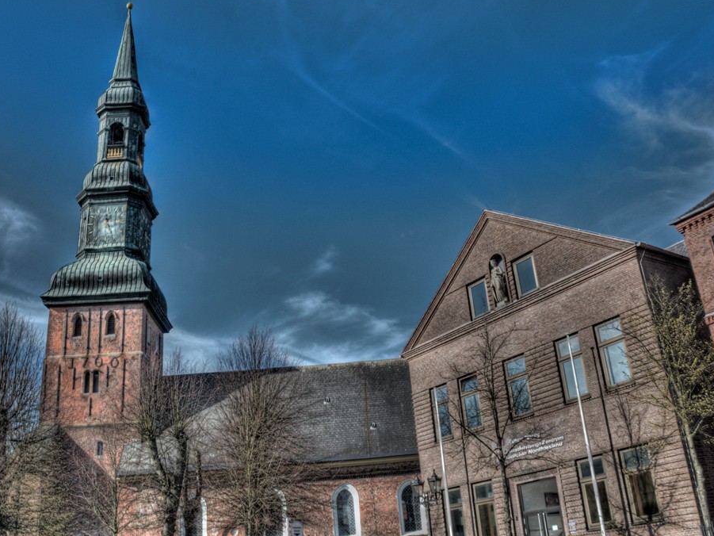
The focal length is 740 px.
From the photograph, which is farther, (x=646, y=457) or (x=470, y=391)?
(x=470, y=391)

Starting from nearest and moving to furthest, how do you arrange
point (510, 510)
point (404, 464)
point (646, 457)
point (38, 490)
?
1. point (646, 457)
2. point (510, 510)
3. point (38, 490)
4. point (404, 464)

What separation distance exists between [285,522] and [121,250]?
20519mm

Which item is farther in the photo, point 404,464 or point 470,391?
point 404,464

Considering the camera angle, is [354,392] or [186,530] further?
[354,392]

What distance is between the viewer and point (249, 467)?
32.6 meters

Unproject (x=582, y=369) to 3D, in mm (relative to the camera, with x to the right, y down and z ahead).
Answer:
(7423, 3351, 24775)

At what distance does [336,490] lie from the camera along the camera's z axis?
4004 centimetres

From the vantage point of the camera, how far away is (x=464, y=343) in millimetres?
29779

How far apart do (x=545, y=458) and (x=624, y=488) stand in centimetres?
319

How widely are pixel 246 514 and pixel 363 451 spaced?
10127 mm

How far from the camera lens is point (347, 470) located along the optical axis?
4014 centimetres

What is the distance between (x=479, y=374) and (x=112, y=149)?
3276 cm

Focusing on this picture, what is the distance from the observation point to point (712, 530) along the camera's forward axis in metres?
20.2

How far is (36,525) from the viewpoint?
32.7 m

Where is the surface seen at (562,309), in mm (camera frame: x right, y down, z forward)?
(7057, 1431, 25859)

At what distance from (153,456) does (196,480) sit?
3.19 m

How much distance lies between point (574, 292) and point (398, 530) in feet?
62.6

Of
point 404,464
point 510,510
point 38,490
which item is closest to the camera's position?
point 510,510

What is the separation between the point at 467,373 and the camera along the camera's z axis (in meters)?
29.5

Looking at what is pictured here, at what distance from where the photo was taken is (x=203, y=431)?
127 ft

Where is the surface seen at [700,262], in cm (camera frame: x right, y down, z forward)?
(1028, -18, 2260)

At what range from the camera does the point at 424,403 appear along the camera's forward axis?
31750mm
